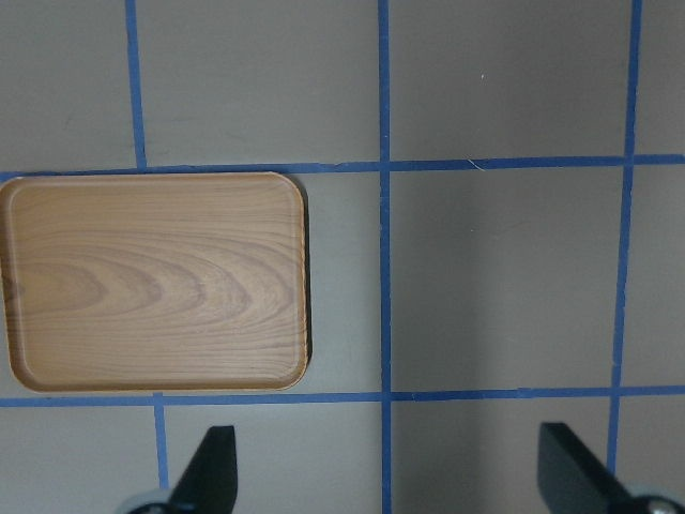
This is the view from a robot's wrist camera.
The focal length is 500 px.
Operator: What's the depth of the surface at (18, 73) in this frame, in millimetres? No need to be exact.
Robot: About 485 mm
Operator: Can you estimate how far the surface at (512, 457) is from the surface at (392, 201), in millimetres? No need to be exact.
Robot: About 304 mm
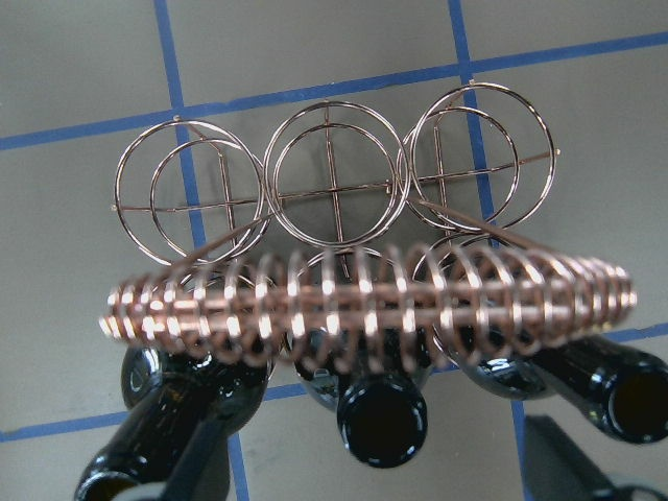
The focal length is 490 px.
Operator: What's the depth of the surface at (213, 398) in this frame, in millimetres? No need to be exact.
Robot: About 205 mm
Operator: Can you estimate how far the surface at (66, 167) is from the surface at (485, 200), in millimetres? No need to be exact.
Robot: About 344 mm
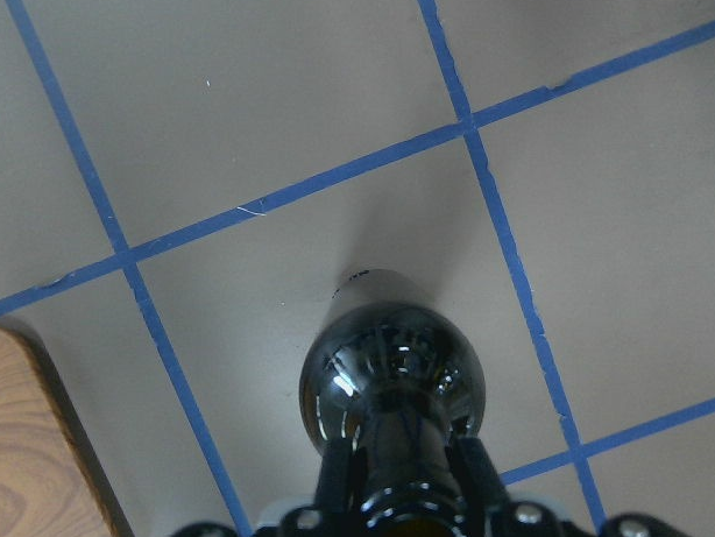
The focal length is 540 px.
Operator: What's the depth of the surface at (667, 492) in this frame, in millimetres? No need to be exact.
Robot: About 381 mm
Operator: Can you estimate how far the surface at (667, 466) is from the surface at (376, 178), in millimetres? No need to be exact.
Robot: About 288 mm
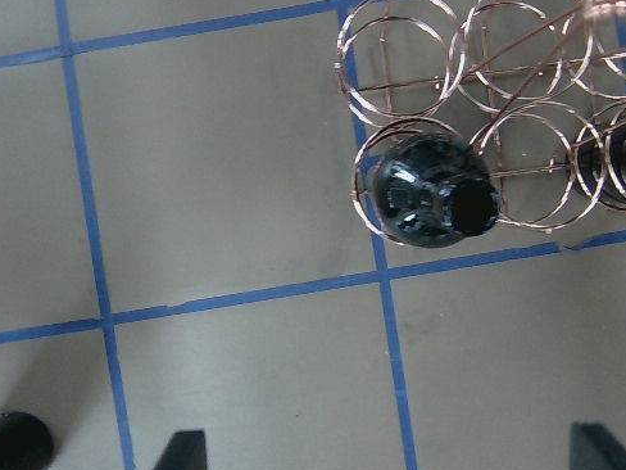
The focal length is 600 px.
Operator: What's the depth of the surface at (304, 462) in this frame, in millimetres? No need to be exact.
Robot: About 527 mm
Operator: Can you estimate how far the surface at (95, 263) is from the surface at (67, 366), in millimetres? No need to be exact.
Robot: About 94 mm
